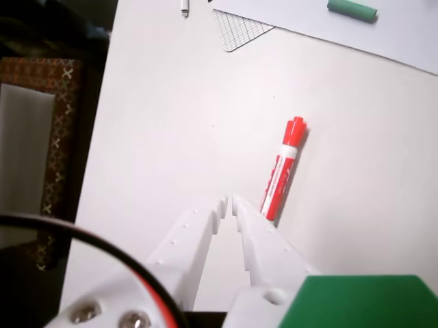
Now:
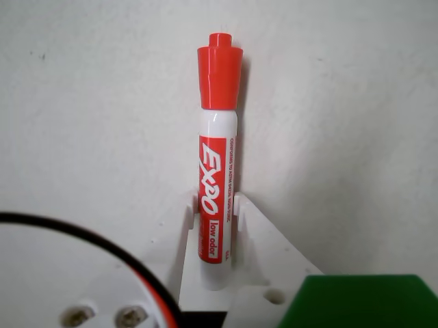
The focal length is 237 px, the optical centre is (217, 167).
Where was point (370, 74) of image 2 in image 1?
[374, 147]
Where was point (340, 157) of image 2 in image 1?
[360, 190]
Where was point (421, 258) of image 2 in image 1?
[424, 264]
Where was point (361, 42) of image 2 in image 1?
[367, 131]
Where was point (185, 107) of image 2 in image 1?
[273, 158]
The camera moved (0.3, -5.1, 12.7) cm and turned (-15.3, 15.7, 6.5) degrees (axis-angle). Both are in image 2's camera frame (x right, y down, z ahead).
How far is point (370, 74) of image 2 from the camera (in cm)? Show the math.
Same point in image 1: (374, 147)
Lens distortion: small
Corrected for the turn = (374, 147) rotated by (15.3, -15.7, -6.5) degrees = (293, 74)
Parallax in x = 293 - 370 = -77 px
Pixels from centre = 293 - 217 = 76 px
Depth = (focal length · move right - pixels from centre · move ahead) / parallax = (237 · 0.3 - 76 · 12.7) / (-77) = (71.1 - 965.2) / (-77) = -894.1 / (-77) = 11.6 cm
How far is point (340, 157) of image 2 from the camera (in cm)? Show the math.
Same point in image 1: (360, 190)
Lens distortion: small
Corrected for the turn = (360, 190) rotated by (15.3, -15.7, -6.5) degrees = (282, 116)
Parallax in x = 282 - 340 = -58 px
Pixels from centre = 282 - 217 = 65 px
Depth = (focal length · move right - pixels from centre · move ahead) / parallax = (237 · 0.3 - 65 · 12.7) / (-58) = (71.1 - 825.5) / (-58) = -754.4 / (-58) = 13.0 cm
